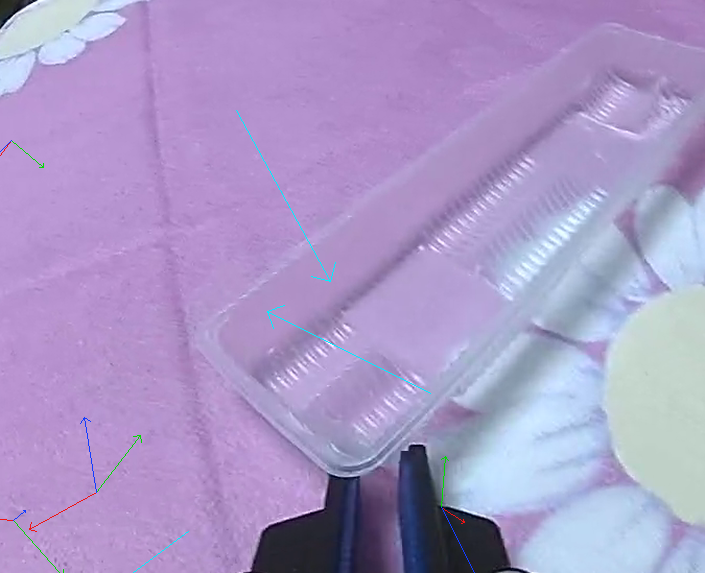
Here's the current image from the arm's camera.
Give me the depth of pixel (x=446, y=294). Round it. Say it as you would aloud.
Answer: sixteen centimetres
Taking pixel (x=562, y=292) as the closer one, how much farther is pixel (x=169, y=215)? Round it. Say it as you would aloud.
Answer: five centimetres
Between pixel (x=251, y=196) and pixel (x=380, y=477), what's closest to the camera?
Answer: pixel (x=380, y=477)
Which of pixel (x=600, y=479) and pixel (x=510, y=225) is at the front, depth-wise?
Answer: pixel (x=600, y=479)
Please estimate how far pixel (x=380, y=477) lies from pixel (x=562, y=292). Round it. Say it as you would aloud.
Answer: six centimetres
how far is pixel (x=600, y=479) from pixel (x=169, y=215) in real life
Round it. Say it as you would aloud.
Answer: fifteen centimetres
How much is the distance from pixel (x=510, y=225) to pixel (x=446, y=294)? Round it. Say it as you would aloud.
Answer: three centimetres
